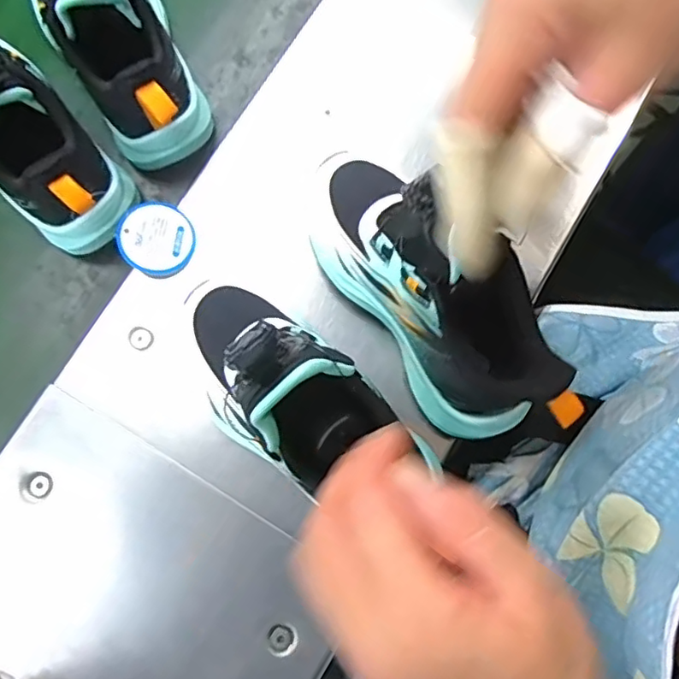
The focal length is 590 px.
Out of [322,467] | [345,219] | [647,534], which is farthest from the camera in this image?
[345,219]

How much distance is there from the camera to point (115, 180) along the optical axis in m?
0.386

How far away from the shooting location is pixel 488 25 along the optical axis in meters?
0.184

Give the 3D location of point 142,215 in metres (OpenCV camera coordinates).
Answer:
(-0.129, -0.081, 0.384)

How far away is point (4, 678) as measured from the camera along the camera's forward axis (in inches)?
13.53

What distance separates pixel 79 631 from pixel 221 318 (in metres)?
0.205

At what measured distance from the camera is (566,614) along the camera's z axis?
0.610 feet

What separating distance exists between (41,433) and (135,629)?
0.438 ft

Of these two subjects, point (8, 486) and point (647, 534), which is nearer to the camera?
point (647, 534)

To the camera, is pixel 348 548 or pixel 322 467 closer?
pixel 348 548

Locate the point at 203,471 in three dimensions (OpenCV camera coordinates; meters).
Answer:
(-0.085, 0.083, 0.367)

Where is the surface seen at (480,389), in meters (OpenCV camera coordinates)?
(0.073, 0.026, 0.303)

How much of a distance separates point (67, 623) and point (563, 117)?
14.69 inches

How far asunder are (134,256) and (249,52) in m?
0.186

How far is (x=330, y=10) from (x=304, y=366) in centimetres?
32.1

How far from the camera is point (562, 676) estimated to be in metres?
0.177

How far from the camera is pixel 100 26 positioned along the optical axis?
14.13 inches

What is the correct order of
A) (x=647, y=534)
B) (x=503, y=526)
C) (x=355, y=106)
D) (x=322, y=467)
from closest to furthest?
(x=503, y=526), (x=647, y=534), (x=322, y=467), (x=355, y=106)

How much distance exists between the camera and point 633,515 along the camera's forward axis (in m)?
0.226

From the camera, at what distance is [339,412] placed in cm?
28.4

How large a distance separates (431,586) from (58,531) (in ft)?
0.893

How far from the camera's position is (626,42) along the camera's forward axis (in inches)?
7.04
